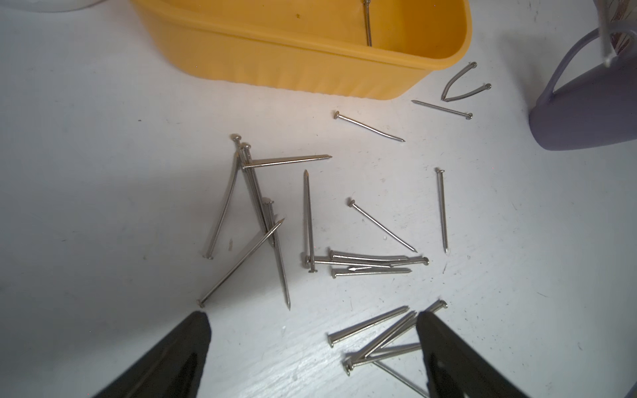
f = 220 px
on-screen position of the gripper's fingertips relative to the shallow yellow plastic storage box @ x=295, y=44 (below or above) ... below
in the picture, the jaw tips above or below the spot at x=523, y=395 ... above
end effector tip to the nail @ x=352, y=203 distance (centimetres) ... 11
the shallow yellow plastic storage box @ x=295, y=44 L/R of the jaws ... left
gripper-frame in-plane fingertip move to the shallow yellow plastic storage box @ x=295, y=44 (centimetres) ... left 1, then up 10
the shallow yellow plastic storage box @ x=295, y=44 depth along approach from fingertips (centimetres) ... 9
